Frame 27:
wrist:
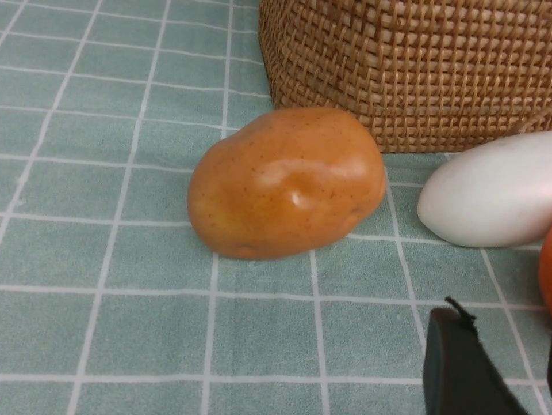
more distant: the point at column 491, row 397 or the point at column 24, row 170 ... the point at column 24, row 170
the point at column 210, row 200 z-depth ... 22.4 cm
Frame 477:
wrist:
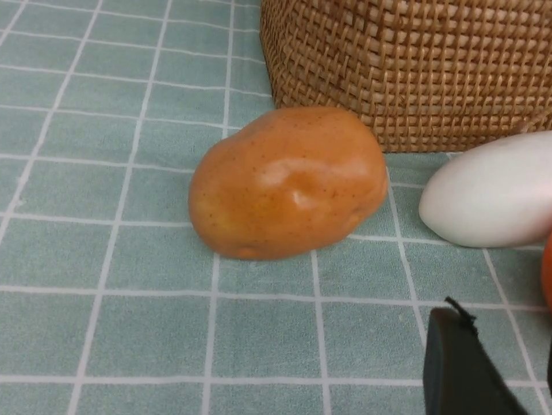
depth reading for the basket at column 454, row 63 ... 28.0 cm
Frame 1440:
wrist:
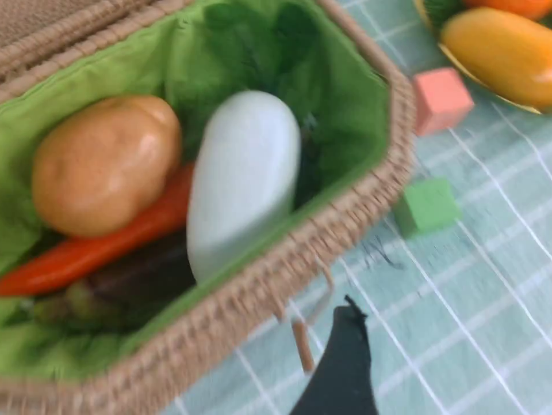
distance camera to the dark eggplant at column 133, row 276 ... 30.9 cm
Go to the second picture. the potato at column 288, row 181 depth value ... 21.6 cm
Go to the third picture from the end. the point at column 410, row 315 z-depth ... 24.4 cm
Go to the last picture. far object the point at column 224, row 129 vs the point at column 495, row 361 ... the point at column 495, row 361
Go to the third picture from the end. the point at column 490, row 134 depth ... 32.3 cm
